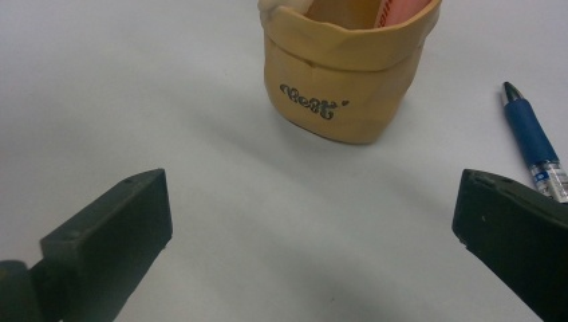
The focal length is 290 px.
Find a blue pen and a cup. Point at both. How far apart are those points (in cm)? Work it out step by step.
Blue pen: at (532, 144), depth ≈ 14.5 cm
Cup: at (340, 74), depth ≈ 12.3 cm
Offset across the image ≈ 10.5 cm
Depth offset = 14.5 − 12.3 = 2.2 cm
Total distance = √(offset across the image² + depth offset²) = √(10.5² + 2.2²) = 10.7 cm
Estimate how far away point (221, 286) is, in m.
0.140
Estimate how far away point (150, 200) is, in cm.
7.9
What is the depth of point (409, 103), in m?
0.177
